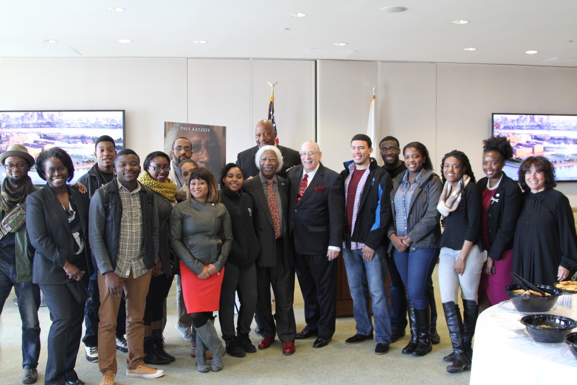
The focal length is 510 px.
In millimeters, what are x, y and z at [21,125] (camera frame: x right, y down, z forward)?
(-3792, -945, 7289)

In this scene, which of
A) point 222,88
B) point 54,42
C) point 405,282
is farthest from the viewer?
point 222,88

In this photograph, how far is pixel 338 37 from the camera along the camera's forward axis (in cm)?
630

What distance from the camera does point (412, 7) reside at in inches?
197

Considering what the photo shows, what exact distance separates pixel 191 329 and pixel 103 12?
10.7 ft

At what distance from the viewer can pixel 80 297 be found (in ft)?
10.8

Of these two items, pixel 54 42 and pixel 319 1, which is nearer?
pixel 319 1

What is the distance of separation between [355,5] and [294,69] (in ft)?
8.89

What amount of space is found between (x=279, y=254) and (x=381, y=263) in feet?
2.67

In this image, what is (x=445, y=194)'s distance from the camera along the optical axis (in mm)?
3742

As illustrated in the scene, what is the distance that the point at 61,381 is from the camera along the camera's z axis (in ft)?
10.8

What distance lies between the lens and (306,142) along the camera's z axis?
4121 mm

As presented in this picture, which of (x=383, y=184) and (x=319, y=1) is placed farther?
(x=319, y=1)

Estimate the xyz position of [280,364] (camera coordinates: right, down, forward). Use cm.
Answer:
(-6, 129, 386)

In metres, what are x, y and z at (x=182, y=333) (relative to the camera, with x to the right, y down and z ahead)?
(-0.92, 1.23, 4.45)

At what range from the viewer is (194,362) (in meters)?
3.93

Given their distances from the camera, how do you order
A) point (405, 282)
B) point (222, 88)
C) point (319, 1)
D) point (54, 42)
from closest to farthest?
point (405, 282) < point (319, 1) < point (54, 42) < point (222, 88)

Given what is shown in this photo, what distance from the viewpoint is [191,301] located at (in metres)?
3.63

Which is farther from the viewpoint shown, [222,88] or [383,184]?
[222,88]

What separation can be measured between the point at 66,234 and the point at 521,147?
23.5 ft

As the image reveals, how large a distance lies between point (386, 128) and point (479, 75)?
173 cm

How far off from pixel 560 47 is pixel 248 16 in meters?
4.29

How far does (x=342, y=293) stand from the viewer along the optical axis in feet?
16.5
